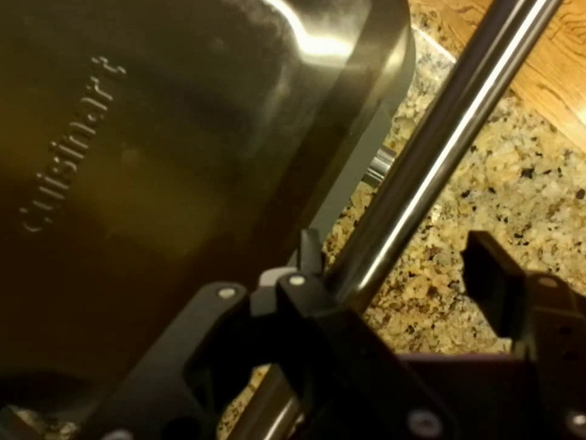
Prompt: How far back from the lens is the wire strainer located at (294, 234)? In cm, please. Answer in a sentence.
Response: I can't spot any wire strainer.

Prompt: what's the real distance the handle bar located at (439, 140) to pixel (220, 64)
In cm, please. Answer in a sentence.
Response: Going straight from the handle bar located at (439, 140) to pixel (220, 64) covers 9.7 cm.

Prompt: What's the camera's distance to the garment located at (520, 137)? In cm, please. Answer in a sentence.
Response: No garment in view, so I can't say.

Prompt: Report the depth value at the lid located at (164, 153). In cm, please. Answer in a sentence.
Response: The depth of the lid located at (164, 153) is 19.0 cm.

